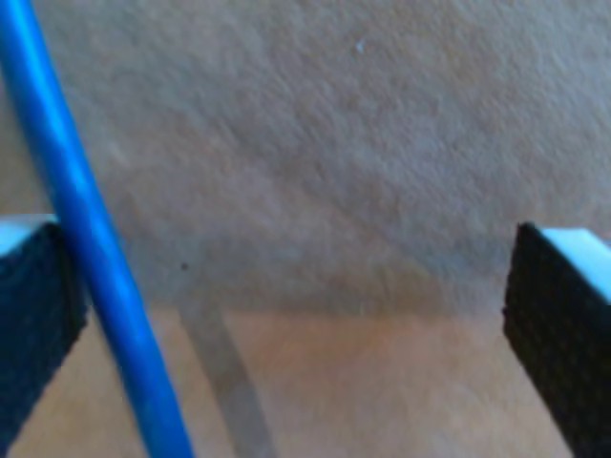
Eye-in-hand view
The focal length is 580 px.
> Can you tell how far the spot at (x=546, y=55) is from the camera (mm)?
137mm
